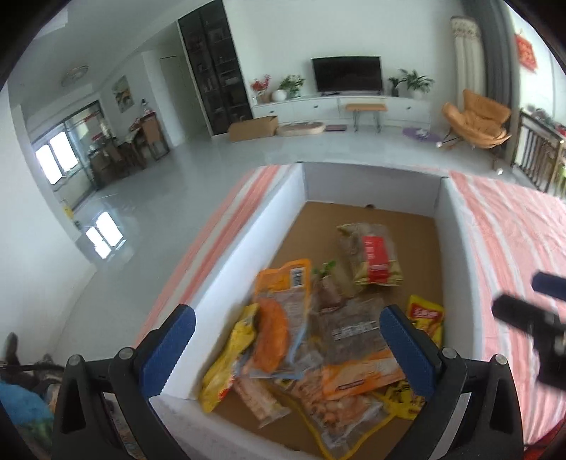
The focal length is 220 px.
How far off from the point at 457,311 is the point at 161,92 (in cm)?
430.1

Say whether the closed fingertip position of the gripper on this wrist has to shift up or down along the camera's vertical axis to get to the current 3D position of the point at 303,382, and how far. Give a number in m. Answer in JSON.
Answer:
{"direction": "down", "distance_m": 0.103}

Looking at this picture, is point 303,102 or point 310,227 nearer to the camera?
point 310,227

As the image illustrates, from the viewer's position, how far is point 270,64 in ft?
7.075

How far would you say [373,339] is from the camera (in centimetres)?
19.8

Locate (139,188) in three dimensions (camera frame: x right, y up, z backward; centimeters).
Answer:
(-206.2, 77.9, -249.1)

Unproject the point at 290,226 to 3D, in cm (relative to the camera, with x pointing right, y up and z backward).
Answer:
(0.7, 2.9, -36.4)

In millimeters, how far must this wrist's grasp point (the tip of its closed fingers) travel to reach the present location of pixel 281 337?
99

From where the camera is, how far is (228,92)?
2.470 metres

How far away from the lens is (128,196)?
7.929 feet

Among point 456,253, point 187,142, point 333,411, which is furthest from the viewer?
point 187,142

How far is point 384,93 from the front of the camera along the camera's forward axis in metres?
2.031

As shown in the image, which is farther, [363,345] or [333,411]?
[363,345]

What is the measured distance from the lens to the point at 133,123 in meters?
2.791

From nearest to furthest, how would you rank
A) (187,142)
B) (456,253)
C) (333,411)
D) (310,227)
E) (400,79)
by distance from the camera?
1. (333,411)
2. (456,253)
3. (310,227)
4. (400,79)
5. (187,142)

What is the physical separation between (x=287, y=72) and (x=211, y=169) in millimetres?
1647

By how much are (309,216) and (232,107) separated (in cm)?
306.2

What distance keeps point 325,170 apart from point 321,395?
0.347 meters

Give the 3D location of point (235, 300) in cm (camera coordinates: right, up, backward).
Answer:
(-6.0, -6.7, -25.1)

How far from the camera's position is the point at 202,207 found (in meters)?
1.695

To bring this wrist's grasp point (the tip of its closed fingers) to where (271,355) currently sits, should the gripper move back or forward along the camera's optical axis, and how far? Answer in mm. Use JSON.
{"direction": "forward", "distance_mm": 71}

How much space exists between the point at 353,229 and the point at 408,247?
10.0 cm

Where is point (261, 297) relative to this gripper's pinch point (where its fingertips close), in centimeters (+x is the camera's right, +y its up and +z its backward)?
(-3.0, -2.9, -12.7)

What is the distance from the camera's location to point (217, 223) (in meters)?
0.447

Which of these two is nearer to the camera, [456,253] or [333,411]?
[333,411]

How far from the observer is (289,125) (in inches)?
99.71

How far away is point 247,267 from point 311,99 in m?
2.747
